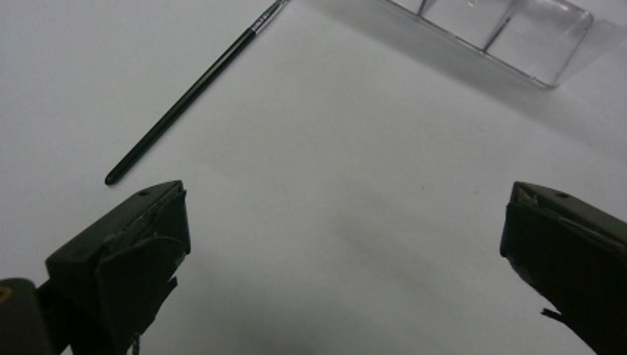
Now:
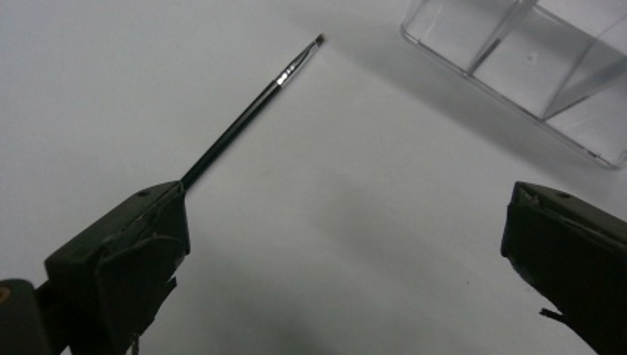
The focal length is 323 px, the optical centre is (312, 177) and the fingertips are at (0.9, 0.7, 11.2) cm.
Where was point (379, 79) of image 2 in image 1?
[341, 24]
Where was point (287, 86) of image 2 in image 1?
[260, 34]
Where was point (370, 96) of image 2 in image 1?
[333, 39]
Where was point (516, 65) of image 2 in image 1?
[460, 7]
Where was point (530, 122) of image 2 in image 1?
[473, 53]
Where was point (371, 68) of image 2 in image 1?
[335, 16]
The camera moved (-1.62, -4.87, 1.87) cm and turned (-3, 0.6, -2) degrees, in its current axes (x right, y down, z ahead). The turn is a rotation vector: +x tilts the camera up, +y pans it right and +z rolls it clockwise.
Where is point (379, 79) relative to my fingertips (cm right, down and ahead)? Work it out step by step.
Same point in image 1: (341, 24)
Lens distortion: small
Without the rotation = (341, 24) rotated by (3, -0.6, 2) degrees = (344, 4)
Disparity in y = 4 - 79 = -75 px
Pixels from centre = 4 - 177 = -173 px
Depth = (focal length * move down - pixels from centre * move ahead) / disparity = (323 * (-4.87) - (-173) * 1.87) / (-75) = (-1573.01 - (-323.51)) / (-75) = -1249.5 / (-75) = 16.7 cm
Right of the camera = (x - centre x) * depth / focal length = (379 - 312) * 16.7 / 323 = 3.5 cm
Down from the camera = (y - centre y) * depth / focal length = (79 - 177) * 16.7 / 323 = -5.1 cm
From the fingertips = (right, down, depth) - fingertips = (3.5, -5.1, 16.7) - (0.9, 0.7, 11.2) = (2.6, -5.8, 5.5) cm
Between the fingers? no
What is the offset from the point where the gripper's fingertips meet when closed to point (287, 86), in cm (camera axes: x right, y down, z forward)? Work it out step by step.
Same point in image 1: (260, 34)
Lens distortion: small
Without the rotation = (260, 34) rotated by (3, -0.6, 2) degrees = (261, 11)
Disparity in y = 11 - 86 = -75 px
Pixels from centre = 11 - 177 = -166 px
Depth = (focal length * move down - pixels from centre * move ahead) / disparity = (323 * (-4.87) - (-166) * 1.87) / (-75) = (-1573.01 - (-310.42)) / (-75) = -1262.59 / (-75) = 16.8 cm
Right of the camera = (x - centre x) * depth / focal length = (287 - 312) * 16.8 / 323 = -1.3 cm
Down from the camera = (y - centre y) * depth / focal length = (86 - 177) * 16.8 / 323 = -4.7 cm
From the fingertips = (right, down, depth) - fingertips = (-1.3, -4.7, 16.8) - (0.9, 0.7, 11.2) = (-2.2, -5.4, 5.6) cm
Between the fingers? no
